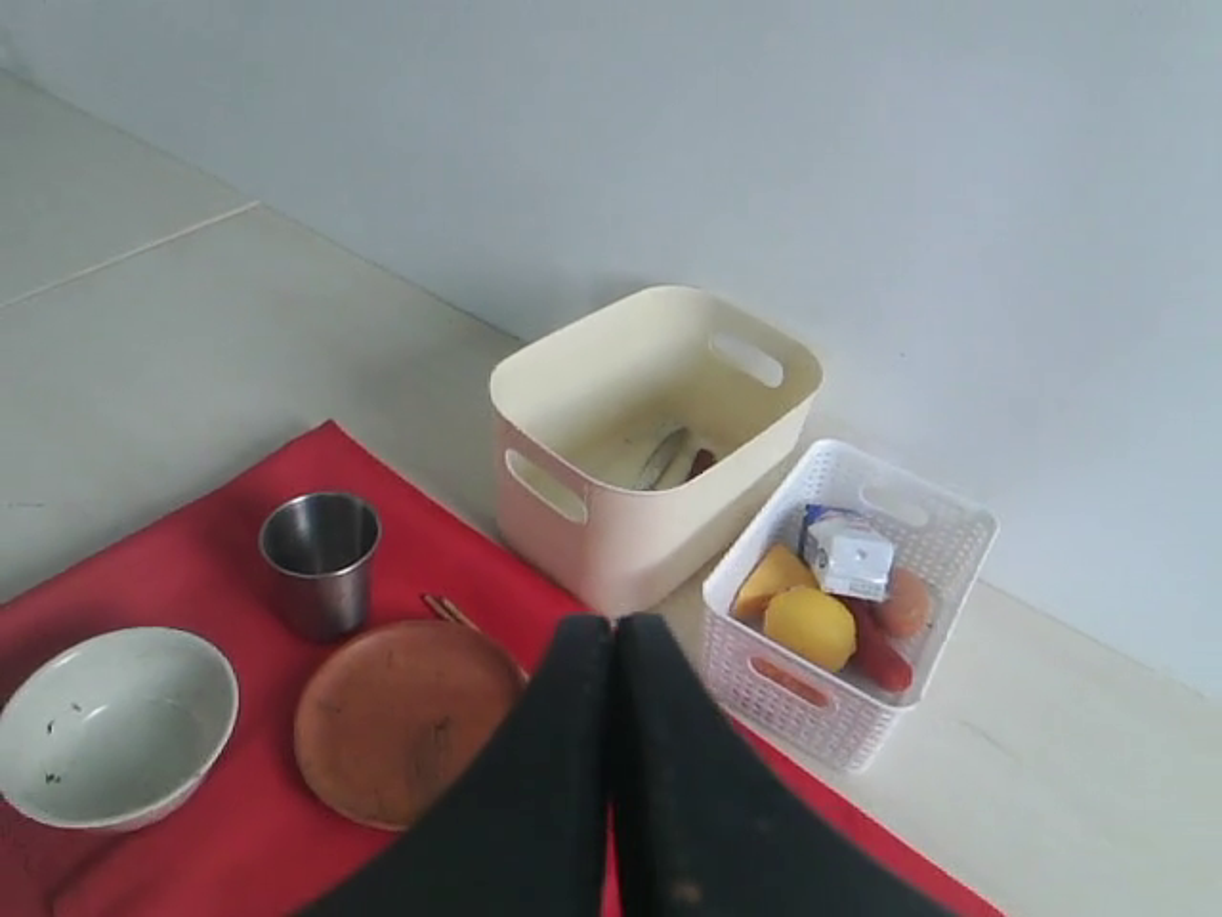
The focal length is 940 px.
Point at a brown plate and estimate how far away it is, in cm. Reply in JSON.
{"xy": [405, 705], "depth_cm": 62.0}
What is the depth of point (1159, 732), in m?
0.675
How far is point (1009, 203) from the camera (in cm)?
60.5
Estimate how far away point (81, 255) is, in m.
1.037
